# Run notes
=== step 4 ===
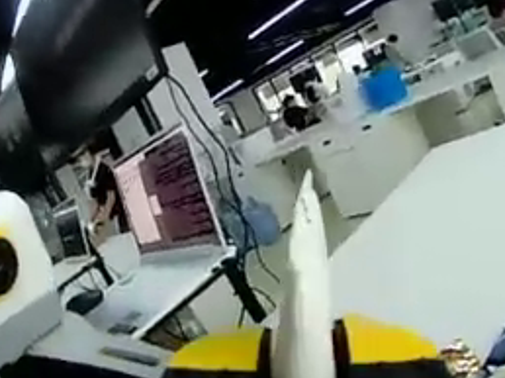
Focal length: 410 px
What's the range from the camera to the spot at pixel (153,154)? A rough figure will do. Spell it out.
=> seven hundred eighty-one millimetres
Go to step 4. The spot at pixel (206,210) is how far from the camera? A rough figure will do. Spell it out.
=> seven hundred four millimetres
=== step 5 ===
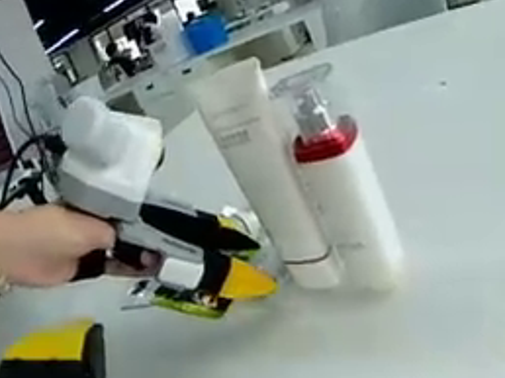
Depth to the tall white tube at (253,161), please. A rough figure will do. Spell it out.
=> two hundred seventy-six millimetres
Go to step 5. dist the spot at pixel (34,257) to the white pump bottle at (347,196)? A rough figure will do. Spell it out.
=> two hundred sixteen millimetres
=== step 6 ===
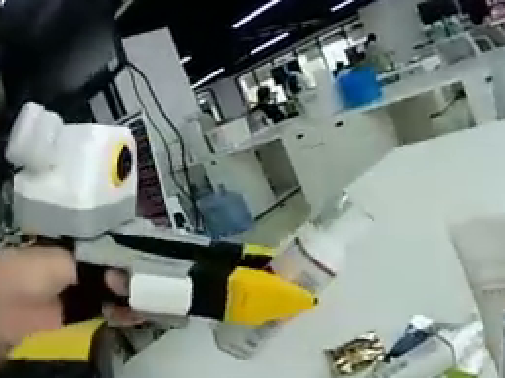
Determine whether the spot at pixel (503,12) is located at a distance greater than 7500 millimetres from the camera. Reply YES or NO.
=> NO
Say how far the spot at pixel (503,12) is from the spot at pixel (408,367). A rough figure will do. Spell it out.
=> four thousand seven hundred fifty-eight millimetres
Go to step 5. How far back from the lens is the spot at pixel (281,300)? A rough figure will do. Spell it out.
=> three hundred thirty-one millimetres
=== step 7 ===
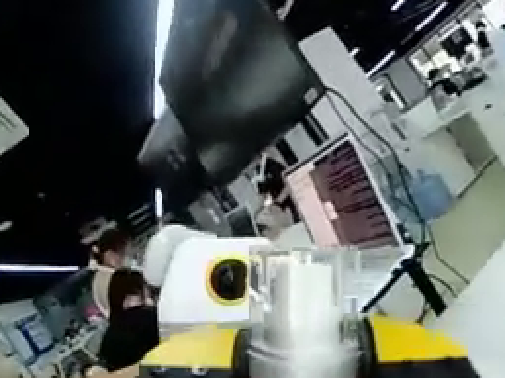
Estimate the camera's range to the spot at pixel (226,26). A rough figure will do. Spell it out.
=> six hundred twenty-three millimetres
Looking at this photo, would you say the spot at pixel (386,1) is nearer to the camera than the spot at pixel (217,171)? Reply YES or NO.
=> NO
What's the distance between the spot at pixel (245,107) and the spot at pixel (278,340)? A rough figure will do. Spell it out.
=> six hundred thirty-five millimetres
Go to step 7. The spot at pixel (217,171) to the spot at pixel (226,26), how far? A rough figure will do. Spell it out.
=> four hundred twenty-nine millimetres
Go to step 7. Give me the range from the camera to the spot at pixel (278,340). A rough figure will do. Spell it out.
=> ninety-nine millimetres
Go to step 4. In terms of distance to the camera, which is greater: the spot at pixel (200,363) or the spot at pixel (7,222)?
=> the spot at pixel (7,222)
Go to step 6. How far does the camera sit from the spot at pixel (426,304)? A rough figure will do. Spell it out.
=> four hundred forty-six millimetres
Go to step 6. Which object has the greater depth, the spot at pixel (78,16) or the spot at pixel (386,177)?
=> the spot at pixel (386,177)
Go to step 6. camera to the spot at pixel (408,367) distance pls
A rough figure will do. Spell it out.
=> three hundred twenty millimetres
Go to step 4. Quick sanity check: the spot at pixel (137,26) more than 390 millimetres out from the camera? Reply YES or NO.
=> YES
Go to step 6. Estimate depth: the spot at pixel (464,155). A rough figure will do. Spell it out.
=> eight hundred sixty-seven millimetres
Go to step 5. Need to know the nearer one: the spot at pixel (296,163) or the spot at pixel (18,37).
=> the spot at pixel (296,163)
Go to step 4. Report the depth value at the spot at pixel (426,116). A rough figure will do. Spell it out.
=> two thousand nine hundred ninety millimetres
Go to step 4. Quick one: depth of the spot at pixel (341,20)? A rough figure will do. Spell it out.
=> five thousand eighty-one millimetres
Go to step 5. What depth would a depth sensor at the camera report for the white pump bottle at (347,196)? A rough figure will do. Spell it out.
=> two hundred forty-seven millimetres
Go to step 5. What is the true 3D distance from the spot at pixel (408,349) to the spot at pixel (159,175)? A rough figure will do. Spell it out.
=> six hundred forty millimetres
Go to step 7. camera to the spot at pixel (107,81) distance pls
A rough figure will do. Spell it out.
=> three thousand one hundred forty-three millimetres
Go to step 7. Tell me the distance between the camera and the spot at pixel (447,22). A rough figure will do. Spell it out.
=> four thousand four hundred fifty-three millimetres
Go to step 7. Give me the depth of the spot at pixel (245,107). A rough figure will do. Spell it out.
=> seven hundred eight millimetres
